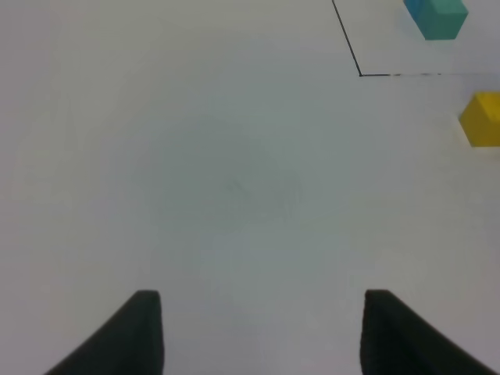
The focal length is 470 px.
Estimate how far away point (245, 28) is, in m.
0.585
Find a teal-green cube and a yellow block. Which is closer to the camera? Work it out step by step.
Teal-green cube: pixel (441, 17), depth: about 56.8 cm
Yellow block: pixel (480, 119), depth: about 47.1 cm
Compare the depths: 47.1 < 56.8
Answer: yellow block
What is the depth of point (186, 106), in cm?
49.5
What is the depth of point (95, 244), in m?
0.387
